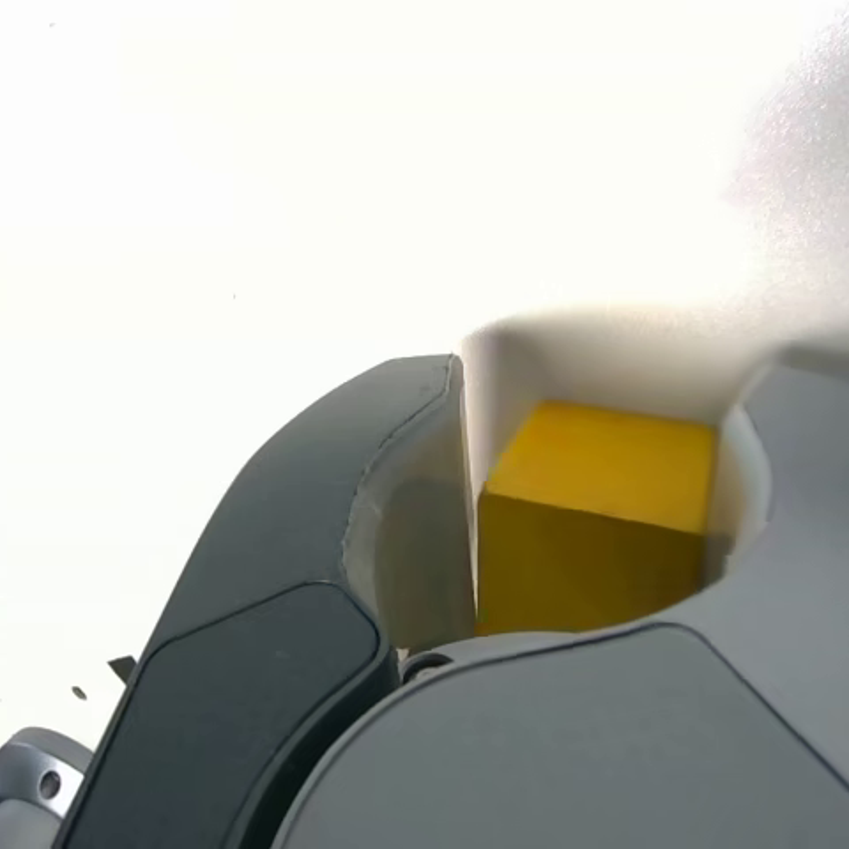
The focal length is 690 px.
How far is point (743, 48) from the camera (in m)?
0.11
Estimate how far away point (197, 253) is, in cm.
17.7
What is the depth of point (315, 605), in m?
0.07
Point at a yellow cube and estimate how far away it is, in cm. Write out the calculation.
Position in the image: (595, 494)
Edge pixels: (479, 513), (702, 538)
Size in the image = √((702 − 479)² + (538 − 513)²) = 224 px
Actual size ≈ 4.0 cm
Distance from the camera = focal length × actual size ÷ size in the image = 690 × 4.0 ÷ 224 = 12.3 cm
